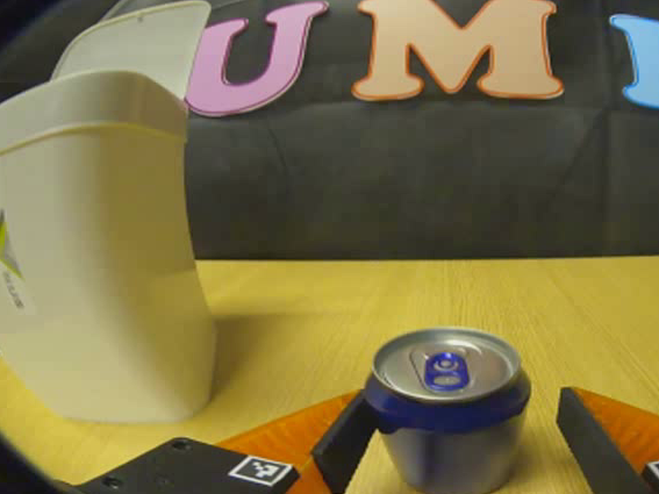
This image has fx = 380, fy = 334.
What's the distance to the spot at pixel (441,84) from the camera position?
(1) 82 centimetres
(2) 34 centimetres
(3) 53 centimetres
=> 3
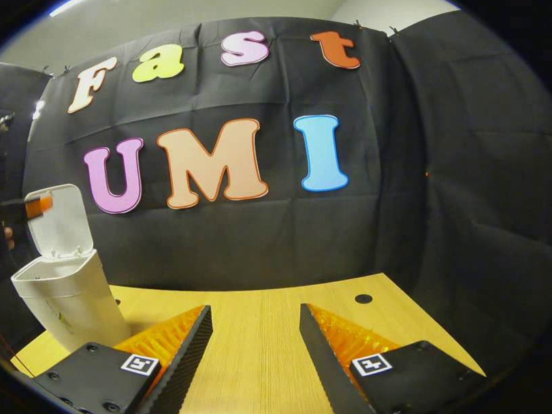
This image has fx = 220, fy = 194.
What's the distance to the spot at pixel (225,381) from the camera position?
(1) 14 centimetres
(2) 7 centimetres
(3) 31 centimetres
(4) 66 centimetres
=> 3
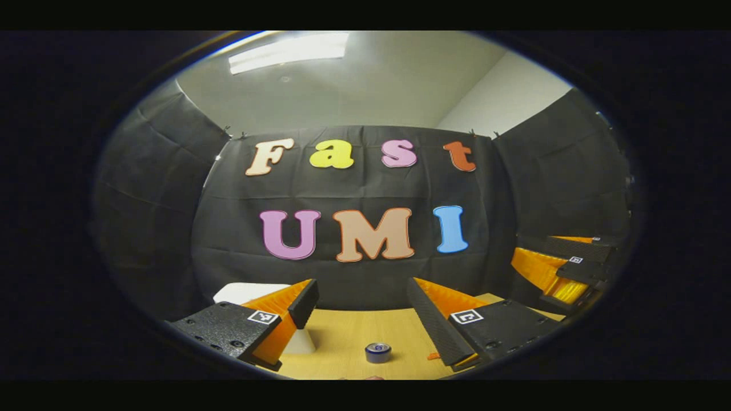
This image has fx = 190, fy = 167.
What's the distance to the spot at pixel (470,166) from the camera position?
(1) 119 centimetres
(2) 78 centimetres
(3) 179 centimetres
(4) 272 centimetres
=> 2
